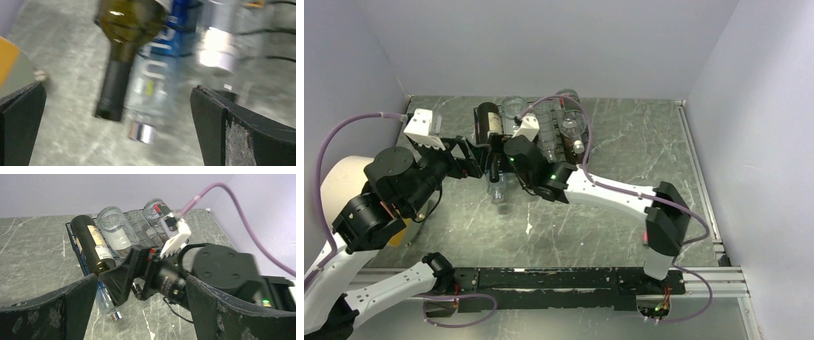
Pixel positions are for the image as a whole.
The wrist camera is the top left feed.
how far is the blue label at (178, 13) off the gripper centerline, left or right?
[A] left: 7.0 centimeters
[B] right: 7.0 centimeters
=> B
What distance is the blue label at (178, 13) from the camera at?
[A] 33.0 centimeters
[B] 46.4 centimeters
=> A
